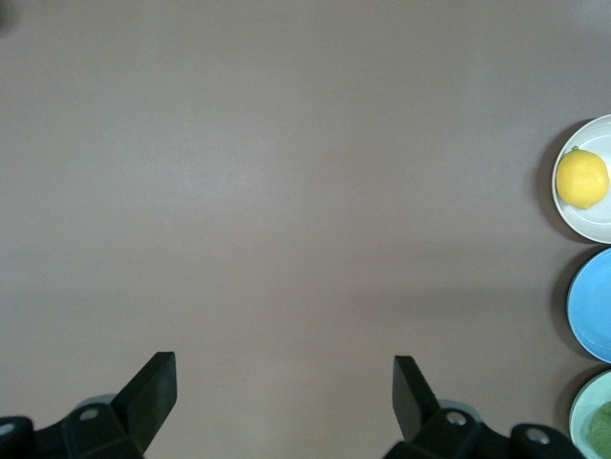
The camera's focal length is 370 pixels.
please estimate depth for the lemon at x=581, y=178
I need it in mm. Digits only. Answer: 526
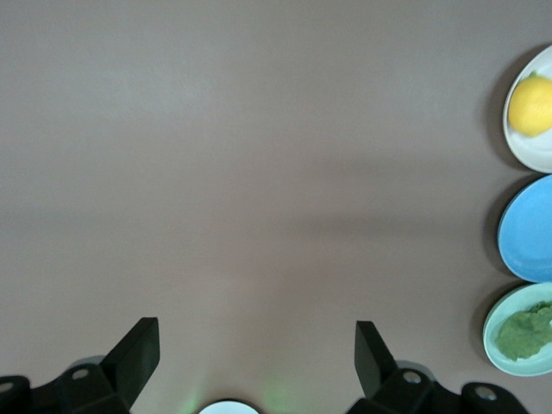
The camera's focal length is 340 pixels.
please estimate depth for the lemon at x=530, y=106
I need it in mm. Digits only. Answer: 473
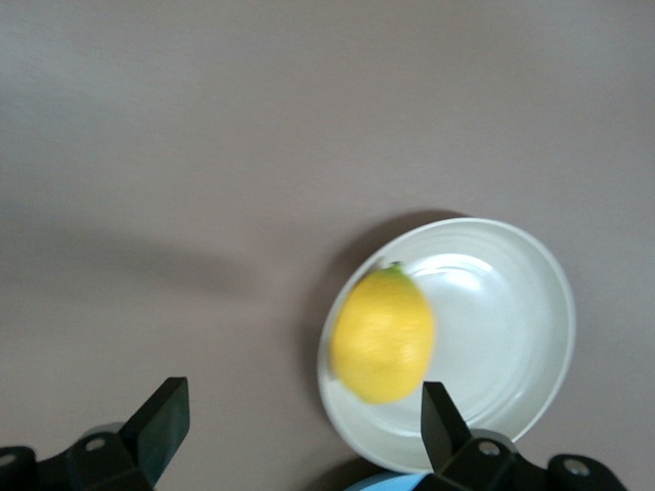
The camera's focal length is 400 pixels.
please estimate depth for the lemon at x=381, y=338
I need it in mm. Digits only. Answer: 231
